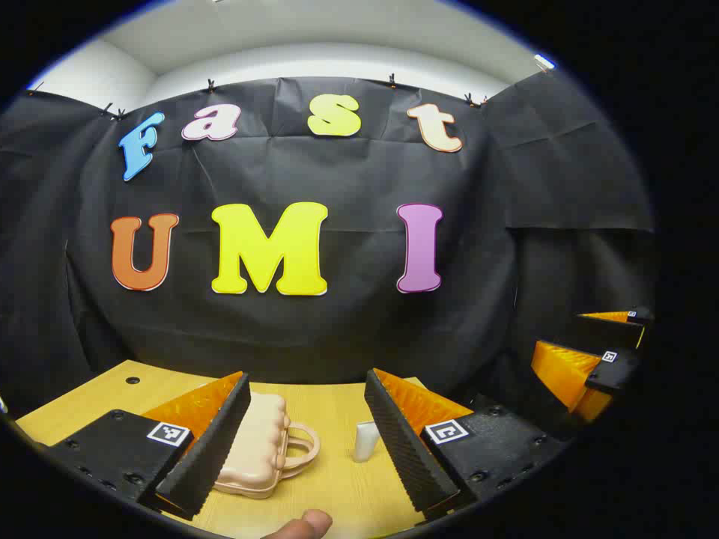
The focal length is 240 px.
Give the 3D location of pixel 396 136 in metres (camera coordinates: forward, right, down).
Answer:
(0.695, 0.149, -0.506)

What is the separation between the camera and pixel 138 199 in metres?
0.52

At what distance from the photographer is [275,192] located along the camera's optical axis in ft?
2.03

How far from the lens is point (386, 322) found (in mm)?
690

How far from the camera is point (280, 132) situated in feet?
2.04

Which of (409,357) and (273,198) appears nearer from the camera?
(273,198)

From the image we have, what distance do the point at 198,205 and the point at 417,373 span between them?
92.8 centimetres

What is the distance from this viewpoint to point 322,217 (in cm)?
64.6

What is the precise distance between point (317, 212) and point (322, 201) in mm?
41

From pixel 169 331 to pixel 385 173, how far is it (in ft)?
2.88

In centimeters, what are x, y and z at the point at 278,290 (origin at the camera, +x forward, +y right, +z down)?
(61.8, -21.6, 6.4)

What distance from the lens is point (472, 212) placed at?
2.444ft

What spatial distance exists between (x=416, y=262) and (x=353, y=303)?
0.749 ft

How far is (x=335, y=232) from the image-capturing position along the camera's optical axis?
653 mm

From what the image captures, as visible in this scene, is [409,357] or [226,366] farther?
[409,357]

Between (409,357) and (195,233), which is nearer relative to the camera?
(195,233)

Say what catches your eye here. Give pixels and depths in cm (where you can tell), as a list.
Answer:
- small whitish container (365, 440): 28.9 cm
- pale pink suitcase (258, 448)
- wooden table (329, 486)

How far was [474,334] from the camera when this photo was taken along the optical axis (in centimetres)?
76.3
